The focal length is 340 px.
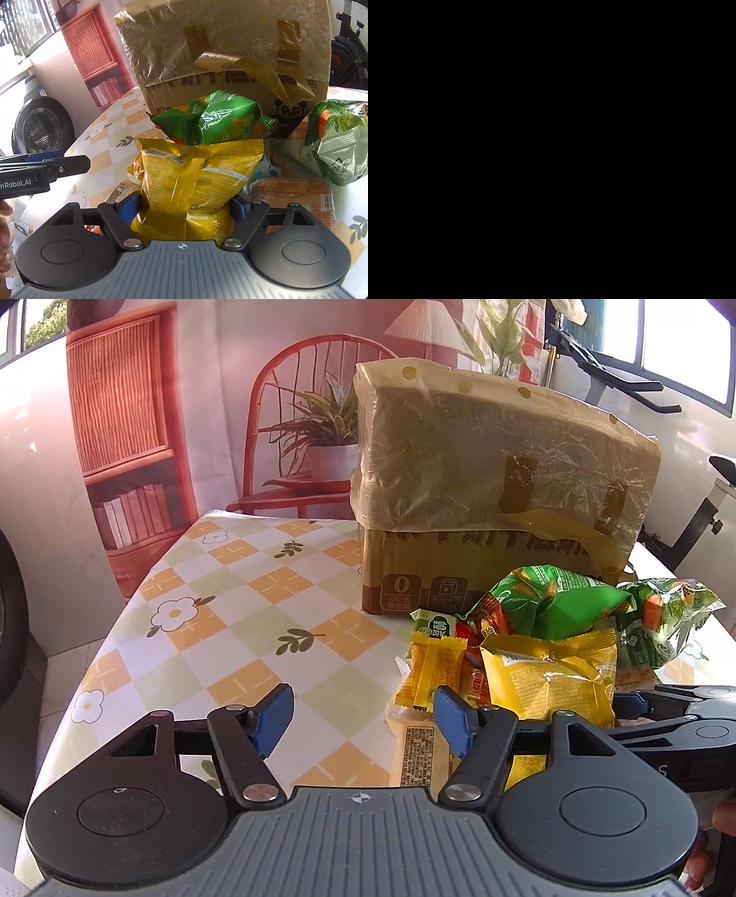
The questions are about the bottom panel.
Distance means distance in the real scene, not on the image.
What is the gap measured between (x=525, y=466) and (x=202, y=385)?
553 millimetres

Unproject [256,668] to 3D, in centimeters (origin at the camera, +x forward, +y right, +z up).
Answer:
(28.5, -9.0, -5.0)

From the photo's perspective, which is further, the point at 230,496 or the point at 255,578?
the point at 230,496

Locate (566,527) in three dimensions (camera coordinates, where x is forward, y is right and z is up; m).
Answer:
(0.269, 0.190, 0.077)

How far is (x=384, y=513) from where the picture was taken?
270 mm

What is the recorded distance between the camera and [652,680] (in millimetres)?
220

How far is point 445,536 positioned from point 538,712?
6.51 inches

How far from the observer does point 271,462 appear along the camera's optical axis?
643 mm

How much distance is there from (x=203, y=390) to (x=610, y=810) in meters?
0.693

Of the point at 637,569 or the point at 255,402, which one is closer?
the point at 637,569

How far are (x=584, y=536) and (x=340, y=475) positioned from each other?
569mm

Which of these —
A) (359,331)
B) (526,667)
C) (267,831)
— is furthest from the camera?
(359,331)

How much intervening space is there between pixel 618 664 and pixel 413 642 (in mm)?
224

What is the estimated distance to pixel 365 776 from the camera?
0.705 ft

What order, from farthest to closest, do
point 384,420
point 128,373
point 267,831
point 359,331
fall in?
point 359,331 > point 128,373 > point 384,420 > point 267,831

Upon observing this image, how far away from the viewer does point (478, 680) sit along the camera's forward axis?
0.813 ft

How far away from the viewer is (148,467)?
1.634 ft

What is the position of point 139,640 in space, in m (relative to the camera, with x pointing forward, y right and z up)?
(0.300, -0.229, -0.031)

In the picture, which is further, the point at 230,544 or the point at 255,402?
the point at 255,402

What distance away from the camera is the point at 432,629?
308mm

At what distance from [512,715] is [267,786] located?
0.071 m

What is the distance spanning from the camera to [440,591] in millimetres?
320

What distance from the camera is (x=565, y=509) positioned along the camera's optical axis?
0.854 ft
